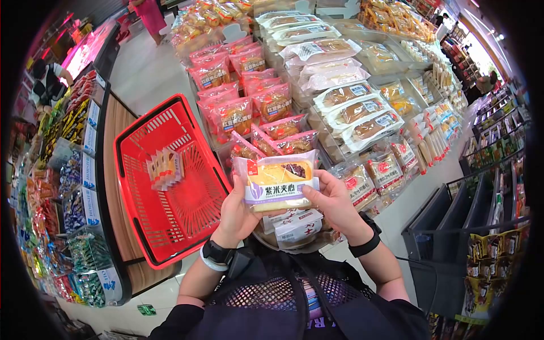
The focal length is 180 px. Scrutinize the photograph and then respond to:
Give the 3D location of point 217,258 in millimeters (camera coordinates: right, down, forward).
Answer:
(-99, 168, 276)

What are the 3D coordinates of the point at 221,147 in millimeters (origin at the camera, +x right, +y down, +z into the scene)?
(-154, -60, 521)

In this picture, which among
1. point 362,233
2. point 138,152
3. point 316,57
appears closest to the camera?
point 362,233

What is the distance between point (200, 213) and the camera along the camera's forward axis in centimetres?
61.6

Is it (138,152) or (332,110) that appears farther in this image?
(138,152)

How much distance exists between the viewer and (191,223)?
1.981ft

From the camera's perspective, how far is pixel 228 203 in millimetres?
274

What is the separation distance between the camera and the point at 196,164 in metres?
0.676

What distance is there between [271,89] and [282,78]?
0.083 m

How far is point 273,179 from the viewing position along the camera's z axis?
0.284 metres

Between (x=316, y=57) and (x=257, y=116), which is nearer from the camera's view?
(x=316, y=57)

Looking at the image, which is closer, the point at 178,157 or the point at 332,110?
the point at 332,110

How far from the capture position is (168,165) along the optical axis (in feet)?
1.891

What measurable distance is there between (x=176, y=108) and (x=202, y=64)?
7.07 inches

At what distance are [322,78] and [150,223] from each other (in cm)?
67.8

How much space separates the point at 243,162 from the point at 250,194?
0.184 feet

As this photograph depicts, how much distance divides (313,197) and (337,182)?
0.169 feet

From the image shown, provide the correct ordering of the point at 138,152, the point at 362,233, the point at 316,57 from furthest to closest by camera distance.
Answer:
the point at 138,152, the point at 316,57, the point at 362,233

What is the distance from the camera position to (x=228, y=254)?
11.31 inches

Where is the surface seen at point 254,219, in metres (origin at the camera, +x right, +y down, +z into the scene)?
(-0.033, 0.097, 0.312)

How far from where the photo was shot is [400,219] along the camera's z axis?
1202 mm

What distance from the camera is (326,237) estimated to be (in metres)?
0.419

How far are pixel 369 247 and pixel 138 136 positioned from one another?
0.740m
